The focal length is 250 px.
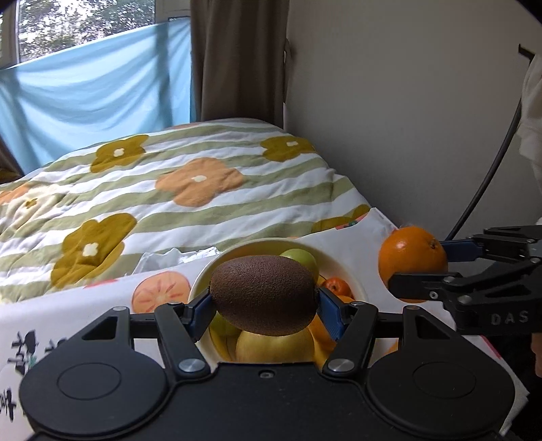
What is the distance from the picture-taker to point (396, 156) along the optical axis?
0.781 meters

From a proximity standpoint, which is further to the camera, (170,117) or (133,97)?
(170,117)

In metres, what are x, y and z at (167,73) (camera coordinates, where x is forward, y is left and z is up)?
(1.127, 0.561, 0.908)

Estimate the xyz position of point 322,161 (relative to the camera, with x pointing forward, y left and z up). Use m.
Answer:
(0.867, -0.200, 0.262)

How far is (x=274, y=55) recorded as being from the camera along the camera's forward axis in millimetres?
1115

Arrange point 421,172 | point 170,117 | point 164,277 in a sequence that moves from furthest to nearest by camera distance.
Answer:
point 170,117
point 421,172
point 164,277

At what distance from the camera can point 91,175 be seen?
2.659 ft

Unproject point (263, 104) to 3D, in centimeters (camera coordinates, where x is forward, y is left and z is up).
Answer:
(132.8, 2.0, 75.3)

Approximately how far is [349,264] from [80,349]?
341 mm

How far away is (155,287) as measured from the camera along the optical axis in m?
0.299

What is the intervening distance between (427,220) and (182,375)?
0.888 meters

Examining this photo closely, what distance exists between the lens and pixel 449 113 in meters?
0.529

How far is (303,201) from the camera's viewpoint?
0.733m

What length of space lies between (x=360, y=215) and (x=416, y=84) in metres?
0.478

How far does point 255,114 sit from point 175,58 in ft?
1.942

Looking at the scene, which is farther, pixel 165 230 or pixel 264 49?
pixel 264 49

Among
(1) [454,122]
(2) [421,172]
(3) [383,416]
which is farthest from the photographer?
(2) [421,172]

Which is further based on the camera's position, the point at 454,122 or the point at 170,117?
the point at 170,117

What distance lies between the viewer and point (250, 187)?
0.784 metres

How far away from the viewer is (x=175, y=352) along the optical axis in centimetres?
6.4

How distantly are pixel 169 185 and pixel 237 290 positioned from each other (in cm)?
72.3

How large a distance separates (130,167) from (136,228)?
376mm

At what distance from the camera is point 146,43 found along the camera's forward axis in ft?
3.115
